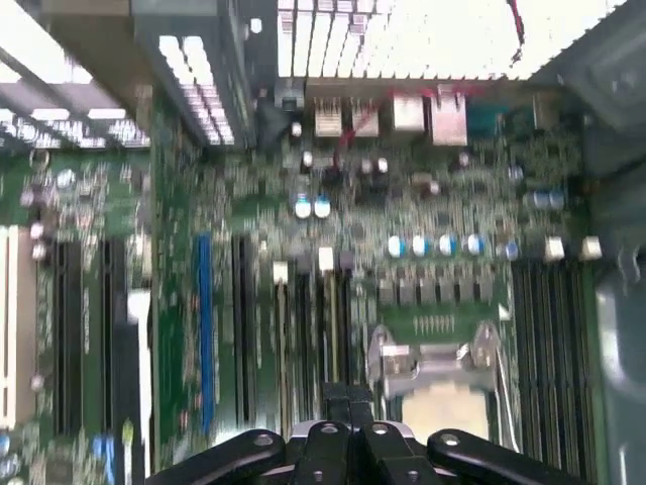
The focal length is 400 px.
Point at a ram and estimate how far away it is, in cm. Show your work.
Location: (16, 265)
Endpoints: (18, 227), (18, 424)
Size in the image = 424 − 227 = 197 px
Actual size ≈ 8.6 cm
Distance = focal length × actual size / size in the image = 400 × 8.6 / 197 = 17.5 cm
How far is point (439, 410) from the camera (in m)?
0.195
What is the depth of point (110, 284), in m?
0.189
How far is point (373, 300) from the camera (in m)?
0.202
